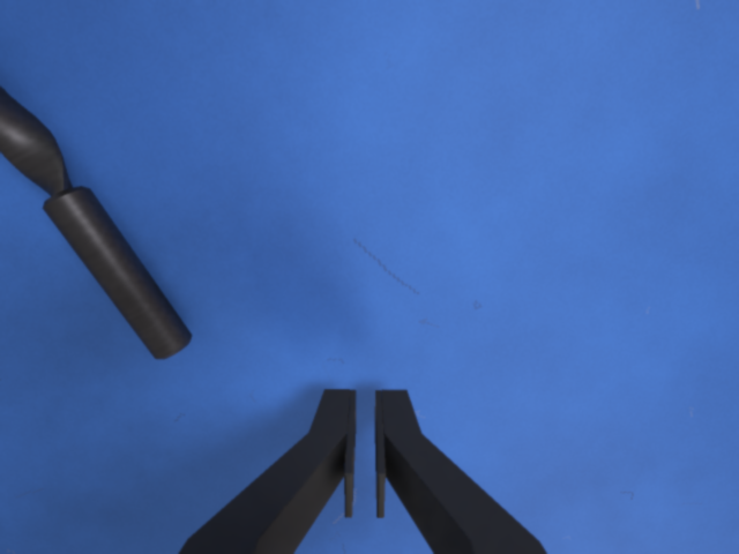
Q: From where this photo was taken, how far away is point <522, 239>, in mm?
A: Somewhere near 118 millimetres.
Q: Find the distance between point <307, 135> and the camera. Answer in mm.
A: 107 millimetres, roughly.
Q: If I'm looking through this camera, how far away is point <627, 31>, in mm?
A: The camera is 102 millimetres from point <627, 31>.
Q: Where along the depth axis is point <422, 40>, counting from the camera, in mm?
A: I'd estimate 101 millimetres.
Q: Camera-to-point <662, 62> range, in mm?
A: It's roughly 105 millimetres from the lens.
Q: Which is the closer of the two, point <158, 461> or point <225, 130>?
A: I'd say point <225, 130>.
